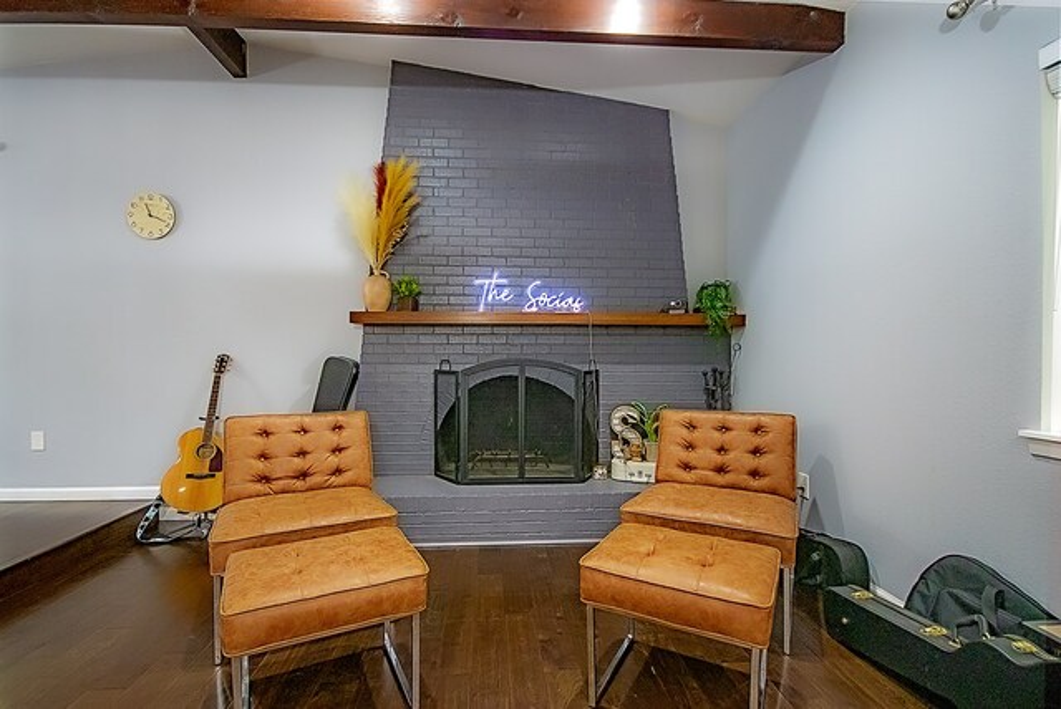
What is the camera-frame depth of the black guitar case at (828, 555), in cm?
244.3
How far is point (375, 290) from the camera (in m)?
3.58
